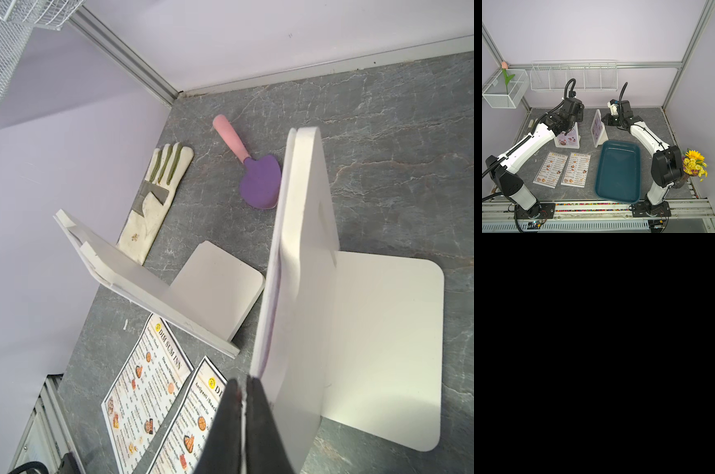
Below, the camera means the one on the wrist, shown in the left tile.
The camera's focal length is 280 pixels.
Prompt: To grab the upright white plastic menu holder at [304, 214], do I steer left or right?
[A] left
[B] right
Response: B

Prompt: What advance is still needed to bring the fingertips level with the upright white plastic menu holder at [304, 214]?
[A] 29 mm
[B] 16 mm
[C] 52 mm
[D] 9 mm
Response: C

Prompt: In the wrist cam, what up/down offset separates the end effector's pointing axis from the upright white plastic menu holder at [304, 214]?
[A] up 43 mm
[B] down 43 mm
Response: A

